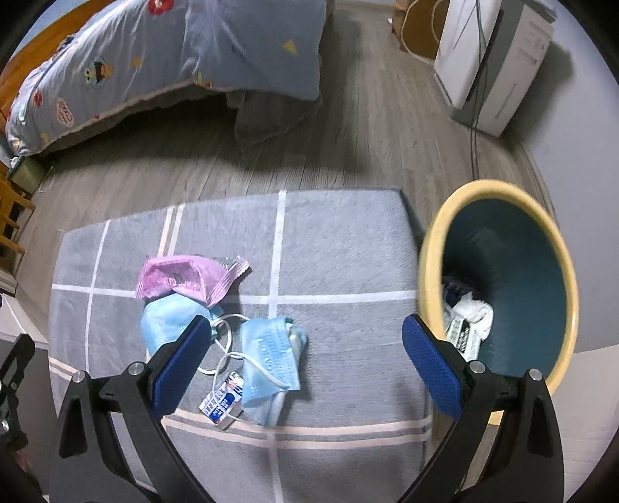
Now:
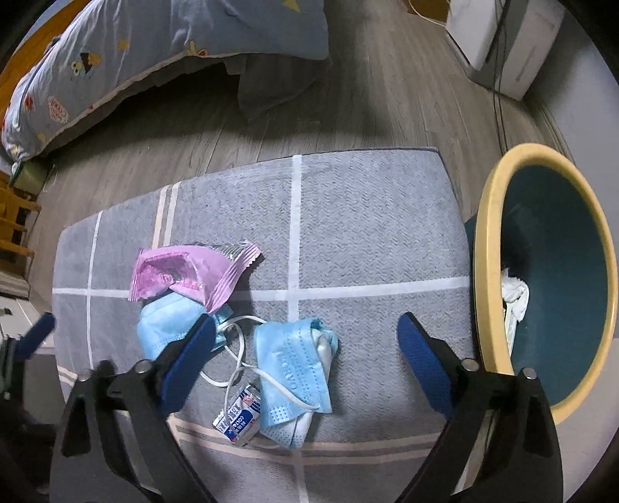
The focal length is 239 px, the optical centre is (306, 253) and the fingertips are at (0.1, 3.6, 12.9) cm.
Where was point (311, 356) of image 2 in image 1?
[285, 342]
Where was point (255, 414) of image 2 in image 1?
[237, 397]
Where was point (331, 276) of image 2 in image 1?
[303, 286]
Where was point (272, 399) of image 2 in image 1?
[253, 378]
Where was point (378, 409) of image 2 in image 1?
[340, 397]
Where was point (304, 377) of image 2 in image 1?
[279, 360]
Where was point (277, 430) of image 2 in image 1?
[255, 408]
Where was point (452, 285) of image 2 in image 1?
[401, 297]
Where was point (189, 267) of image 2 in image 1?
[193, 271]
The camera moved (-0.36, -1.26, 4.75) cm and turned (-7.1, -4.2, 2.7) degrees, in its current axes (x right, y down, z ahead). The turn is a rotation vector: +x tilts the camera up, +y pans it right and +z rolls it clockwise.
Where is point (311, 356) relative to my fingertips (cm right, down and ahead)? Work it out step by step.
Same point in image 1: (285, 342)
Lens distortion: small
Without the rotation = (285, 342) rotated by (7.1, 4.2, -2.7) degrees = (306, 310)
Disparity in y = 310 − 356 = -46 px
Pixels from centre = 310 − 253 = 57 px
Depth = (focal length × move down − pixels from centre × move ahead) / disparity = (239 × (-1.26) − 57 × 4.75) / (-46) = (-301.14 − 270.75) / (-46) = -571.89 / (-46) = 12.4 cm
Right of the camera ≈ 0.3 cm
Down from the camera ≈ 5.7 cm
Offset = (right, down, depth) − fingertips = (0.3, 5.7, 12.4) − (0.1, 3.6, 12.9) = (0.2, 2.1, -0.5) cm
Is that point where the fingertips would close? no
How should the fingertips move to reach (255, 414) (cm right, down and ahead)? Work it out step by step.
Same point in image 1: (237, 397)
Lens distortion: too large to triangulate
Depth by eye ≈ 13.7 cm
Right of the camera ≈ -3.6 cm
Down from the camera ≈ 11.4 cm
Offset = (right, down, depth) − fingertips = (-3.6, 11.4, 13.7) − (0.1, 3.6, 12.9) = (-3.7, 7.8, 0.8) cm
Is that point where the fingertips would close? no
